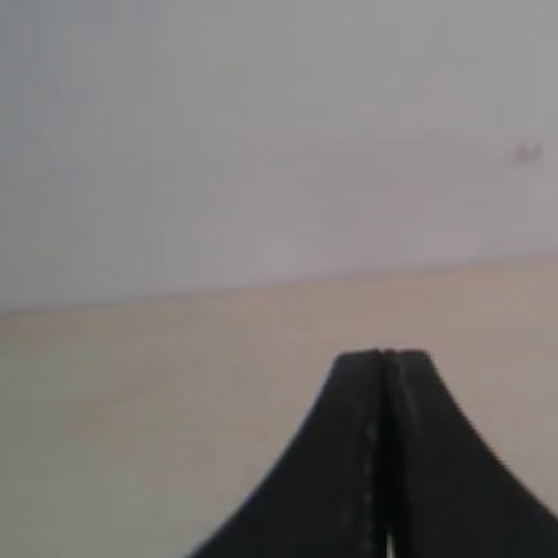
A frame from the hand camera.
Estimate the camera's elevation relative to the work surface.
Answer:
~49.5 cm
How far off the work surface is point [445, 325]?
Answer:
~0.0 cm
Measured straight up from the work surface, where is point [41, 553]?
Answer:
~0.0 cm
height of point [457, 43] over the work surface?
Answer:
~23.7 cm
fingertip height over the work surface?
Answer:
~39.5 cm
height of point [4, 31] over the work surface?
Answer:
~27.3 cm
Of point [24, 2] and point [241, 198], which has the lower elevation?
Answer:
Point [241, 198]
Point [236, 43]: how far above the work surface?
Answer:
~25.1 cm
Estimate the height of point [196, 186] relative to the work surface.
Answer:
~13.4 cm
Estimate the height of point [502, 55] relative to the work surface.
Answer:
~22.4 cm
